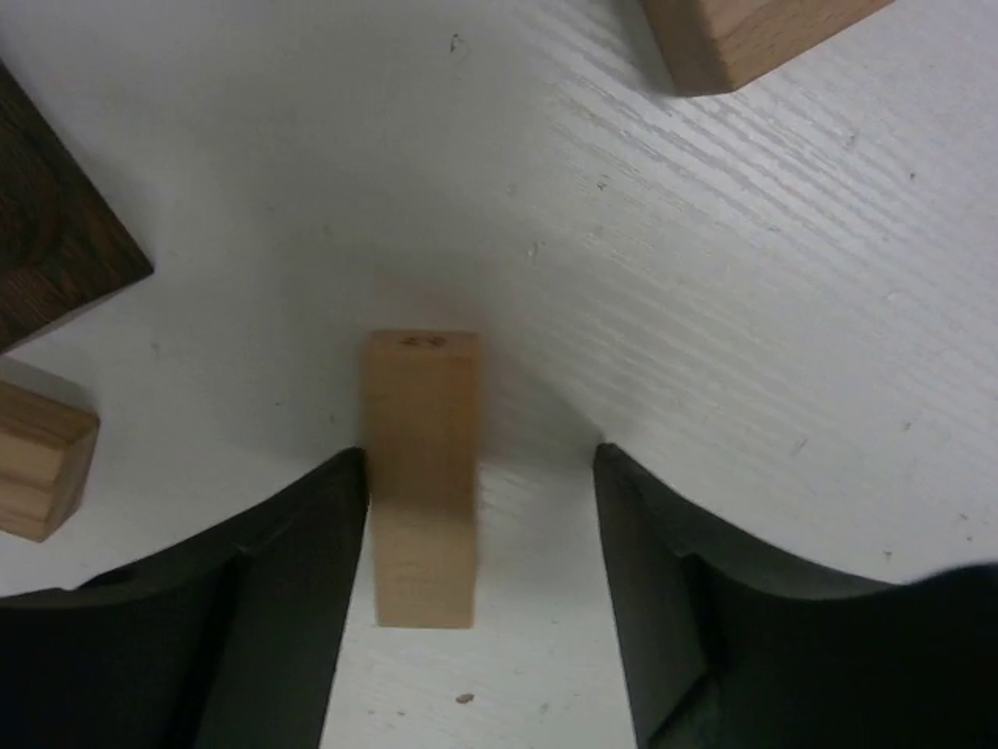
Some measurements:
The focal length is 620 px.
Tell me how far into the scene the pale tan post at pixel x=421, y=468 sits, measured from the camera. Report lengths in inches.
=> 5.4 in from the camera.
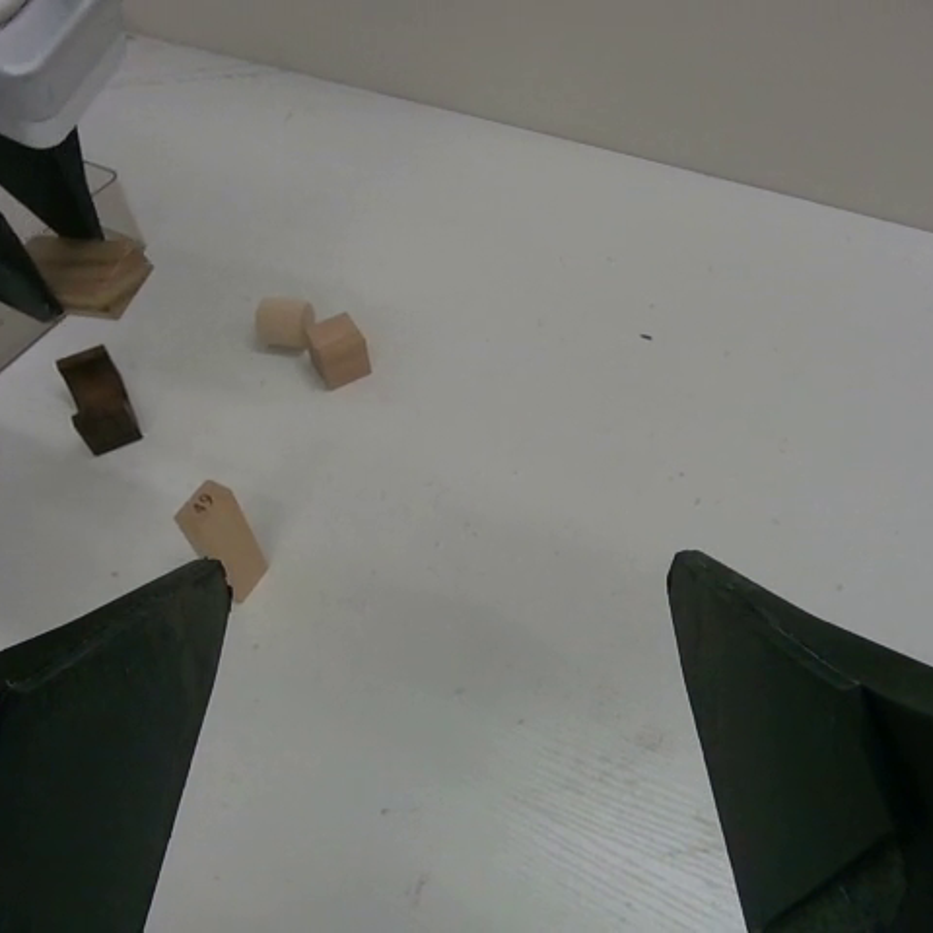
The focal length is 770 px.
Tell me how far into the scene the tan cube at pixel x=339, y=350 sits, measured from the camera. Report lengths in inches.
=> 18.3 in from the camera.
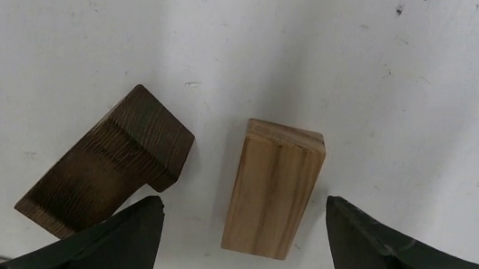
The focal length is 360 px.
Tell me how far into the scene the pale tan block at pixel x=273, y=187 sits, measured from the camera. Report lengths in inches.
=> 5.3 in from the camera.
